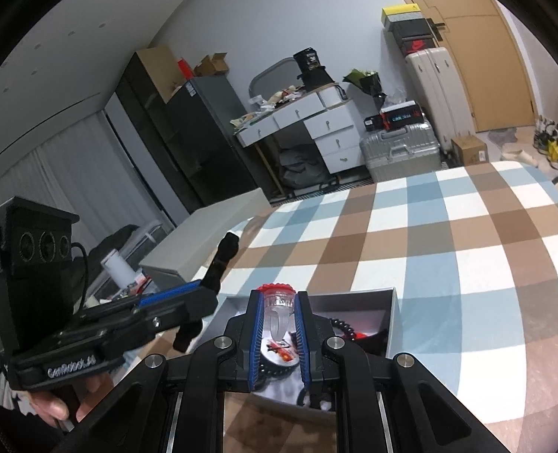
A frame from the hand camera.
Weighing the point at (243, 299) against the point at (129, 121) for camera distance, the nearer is the point at (243, 299).
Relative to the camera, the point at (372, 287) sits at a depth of 237mm.
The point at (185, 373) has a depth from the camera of 62mm.
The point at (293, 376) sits 185mm from the camera.
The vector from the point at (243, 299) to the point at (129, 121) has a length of 3179mm.
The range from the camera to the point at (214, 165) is 2149mm.
